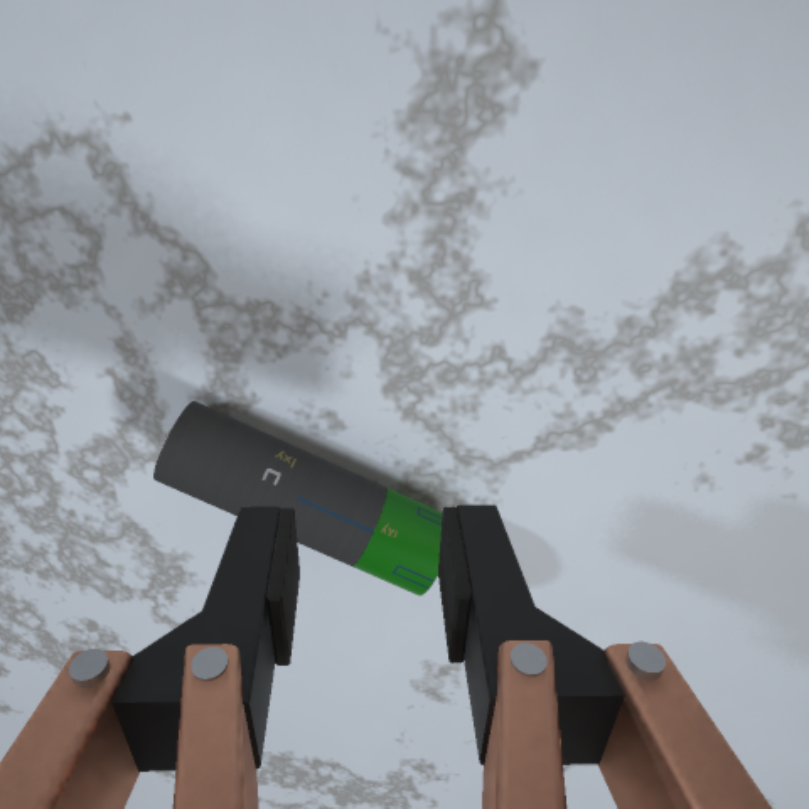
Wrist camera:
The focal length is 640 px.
[request] With a tolerance of 40 mm, is the gripper pointed at the battery at pixel (x=309, y=486)?
[a] Yes [b] No
[reply] [a] Yes
[request] Checking: how far is the battery at pixel (x=309, y=486) from my camera right now?
[a] 147 mm [b] 77 mm
[reply] [a] 147 mm
[request] How far to the left or right of where the gripper is pointing is the spot at (x=85, y=230)?
[a] 62 mm right [b] 62 mm left
[reply] [b] 62 mm left
[request] Would the hand remain short of the spot at (x=260, y=96) following a 40 mm forward move along its axis?
[a] Yes [b] No
[reply] [a] Yes
[request] For alignment with the spot at (x=260, y=96), is a left correction of the hand required?
[a] No [b] Yes
[reply] [b] Yes
